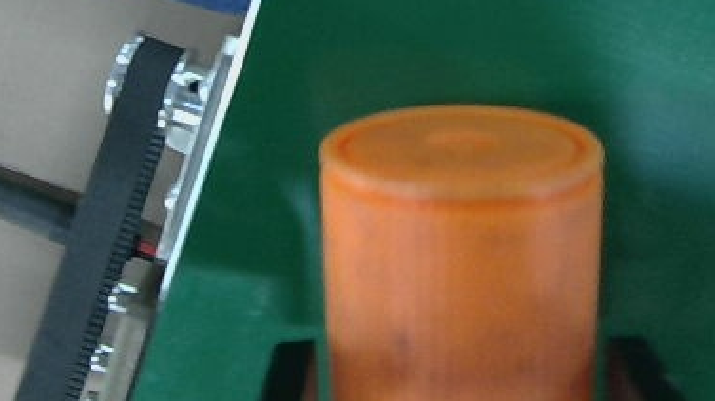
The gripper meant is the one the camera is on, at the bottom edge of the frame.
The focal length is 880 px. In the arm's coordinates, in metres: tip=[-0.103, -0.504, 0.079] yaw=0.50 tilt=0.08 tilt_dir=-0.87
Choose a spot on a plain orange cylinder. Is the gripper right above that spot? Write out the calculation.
Plain orange cylinder: pixel (457, 208)
Spot straight below the gripper: (457, 389)
Offset right in the picture ≈ -0.002 m
Offset up in the picture ≈ 0.046 m
Picture right, in the arm's axes = (cos(yaw), sin(yaw)) = (cos(0.50), sin(0.50)) = (0.878, 0.479)
Picture up, in the arm's axes = (-sin(yaw), cos(yaw)) = (-0.479, 0.878)
Move = offset right × picture right + offset up × picture up = -0.002 × (0.878, 0.479) + 0.046 × (-0.479, 0.878) = (-0.024, 0.039) m
Goal = tip + move = (-0.103, -0.504) + (-0.024, 0.039) = (-0.127, -0.465) m
Distance to move = √((-0.024)² + 0.039²) = 0.046 m
Lined up (within 0.02 m)? 0.046 ≥ 0.02, so no
